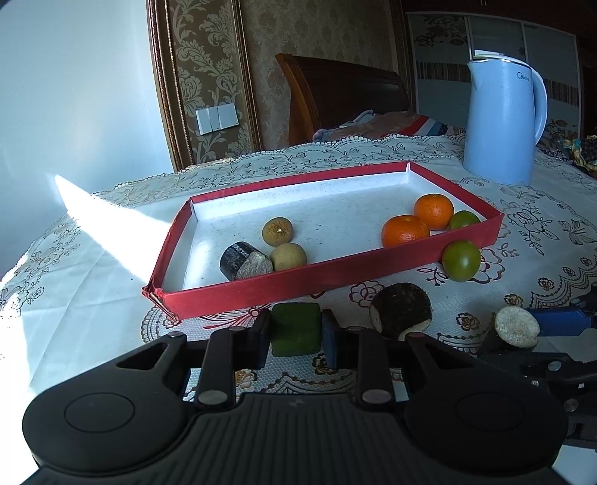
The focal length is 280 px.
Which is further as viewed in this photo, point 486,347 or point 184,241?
point 184,241

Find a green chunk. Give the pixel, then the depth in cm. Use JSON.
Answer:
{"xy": [295, 328], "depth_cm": 14.2}

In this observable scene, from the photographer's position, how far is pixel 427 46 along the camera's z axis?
2.47m

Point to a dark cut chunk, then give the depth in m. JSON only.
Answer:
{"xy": [401, 310], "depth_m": 0.160}

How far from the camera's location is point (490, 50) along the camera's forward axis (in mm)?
2042

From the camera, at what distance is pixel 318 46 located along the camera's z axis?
4.192ft

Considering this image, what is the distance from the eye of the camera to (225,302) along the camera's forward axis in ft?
0.63

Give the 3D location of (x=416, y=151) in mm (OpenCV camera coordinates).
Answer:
(273, -217, 556)

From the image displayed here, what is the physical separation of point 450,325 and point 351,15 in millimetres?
2147

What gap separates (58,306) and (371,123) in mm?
1482

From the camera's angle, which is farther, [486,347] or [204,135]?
[204,135]

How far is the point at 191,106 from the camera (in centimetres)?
78.9

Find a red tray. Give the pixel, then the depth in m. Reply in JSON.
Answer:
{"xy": [373, 269], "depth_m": 0.206}

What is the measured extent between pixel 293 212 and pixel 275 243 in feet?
0.27

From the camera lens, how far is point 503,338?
11.3 cm

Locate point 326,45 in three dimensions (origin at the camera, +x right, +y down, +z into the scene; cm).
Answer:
(18.8, -120.4, 132.8)

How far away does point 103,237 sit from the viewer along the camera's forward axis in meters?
0.35

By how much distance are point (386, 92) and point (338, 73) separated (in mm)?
756

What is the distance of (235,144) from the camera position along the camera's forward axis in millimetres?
984

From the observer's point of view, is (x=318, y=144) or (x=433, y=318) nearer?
(x=433, y=318)
